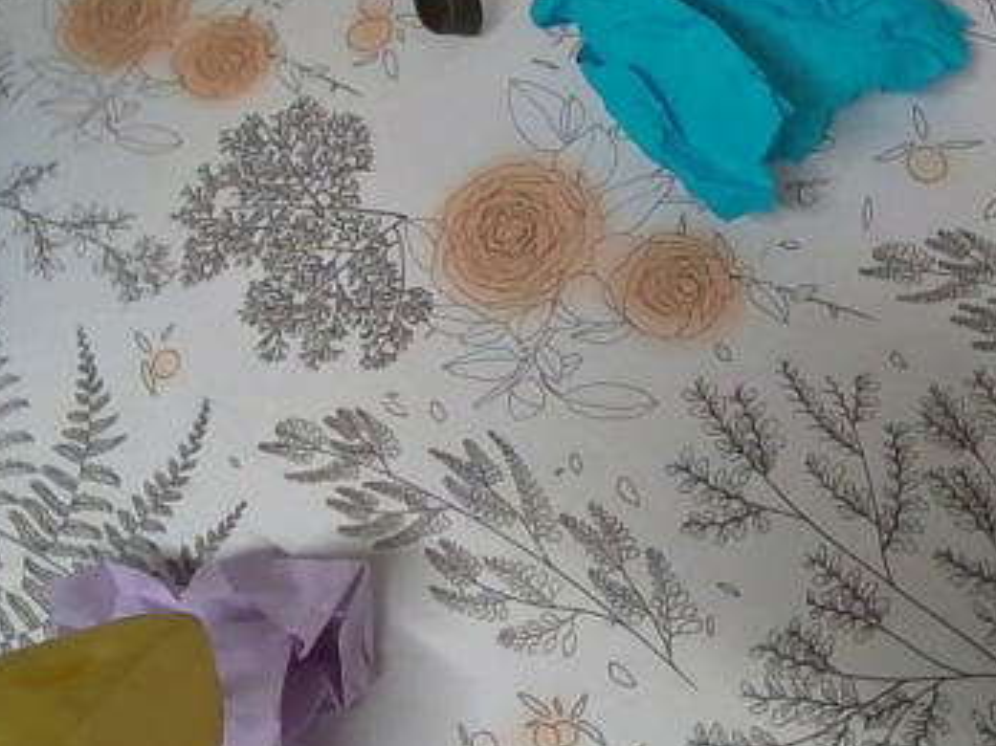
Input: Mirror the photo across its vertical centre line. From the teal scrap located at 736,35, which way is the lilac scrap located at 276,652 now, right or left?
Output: right
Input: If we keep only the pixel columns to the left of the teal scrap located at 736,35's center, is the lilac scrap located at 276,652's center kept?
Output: yes
